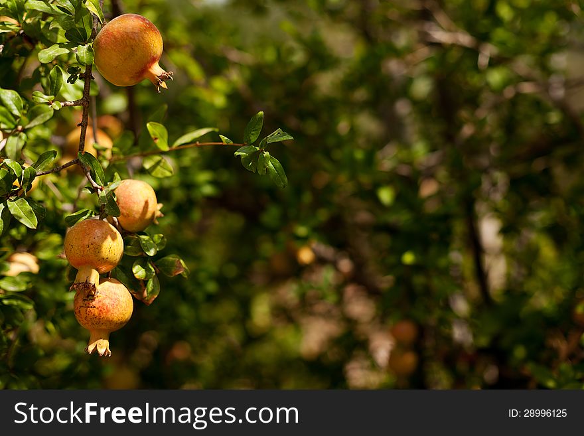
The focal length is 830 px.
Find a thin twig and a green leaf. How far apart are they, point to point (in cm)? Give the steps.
Thin twig: pixel (170, 150), depth ≈ 95.4 cm
Green leaf: pixel (193, 135), depth ≈ 96.0 cm
Difference across the image ≈ 3.1 cm
Depth difference = 96.0 − 95.4 = 0.6 cm
Straight-line distance = √(difference across the image² + depth difference²) = √(3.1² + 0.6²) = 3.2 cm
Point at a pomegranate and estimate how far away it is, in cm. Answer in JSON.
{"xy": [130, 52], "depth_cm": 80.1}
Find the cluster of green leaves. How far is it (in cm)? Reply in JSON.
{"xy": [260, 152], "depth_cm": 85.0}
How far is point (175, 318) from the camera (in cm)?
137.0
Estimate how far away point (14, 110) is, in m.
0.92
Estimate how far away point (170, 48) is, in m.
1.30
